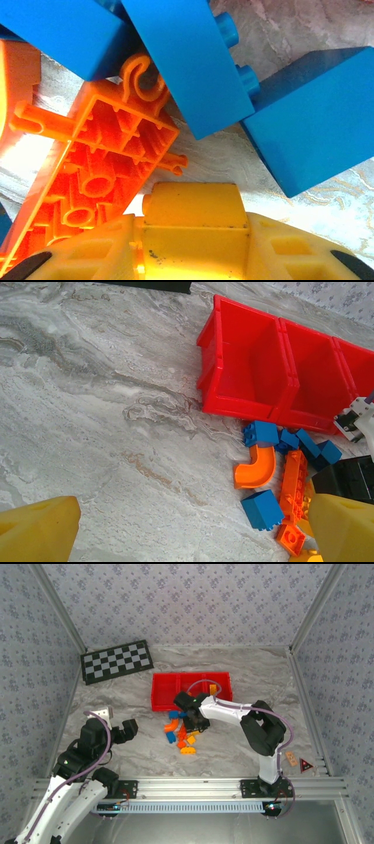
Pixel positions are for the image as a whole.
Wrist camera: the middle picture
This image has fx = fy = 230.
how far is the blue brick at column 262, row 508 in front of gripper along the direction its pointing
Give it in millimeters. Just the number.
142

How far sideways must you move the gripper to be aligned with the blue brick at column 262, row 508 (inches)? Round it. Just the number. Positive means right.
3

